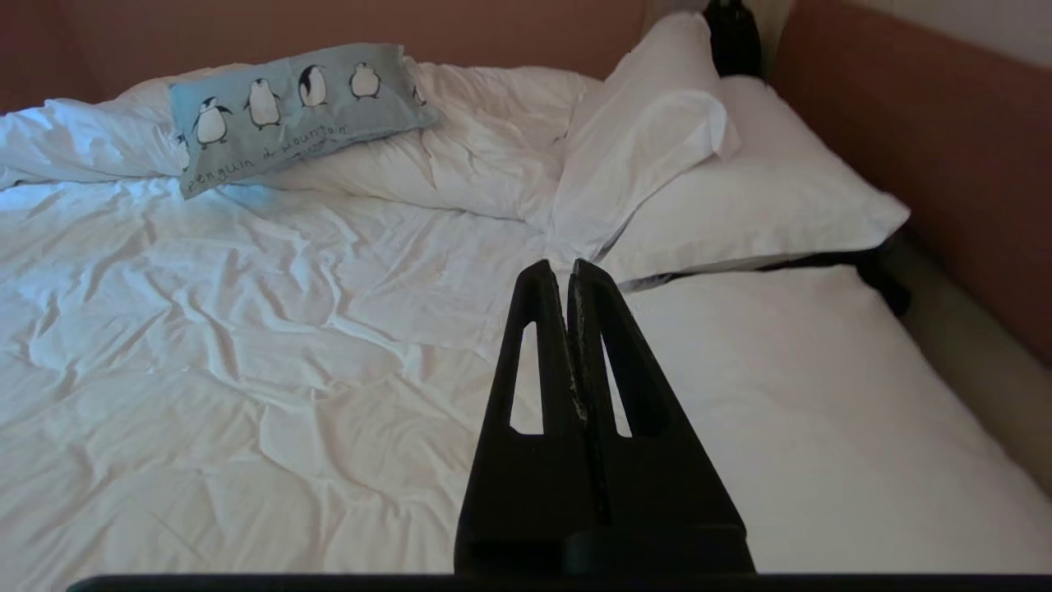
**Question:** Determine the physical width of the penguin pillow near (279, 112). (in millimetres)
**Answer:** 233 mm

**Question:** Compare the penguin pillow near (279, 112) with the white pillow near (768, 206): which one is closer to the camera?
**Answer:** the white pillow

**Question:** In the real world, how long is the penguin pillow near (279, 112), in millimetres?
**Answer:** 530 mm

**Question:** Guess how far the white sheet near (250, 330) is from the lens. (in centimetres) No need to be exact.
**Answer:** 88 cm

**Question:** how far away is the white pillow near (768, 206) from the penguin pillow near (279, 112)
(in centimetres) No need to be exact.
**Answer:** 101 cm

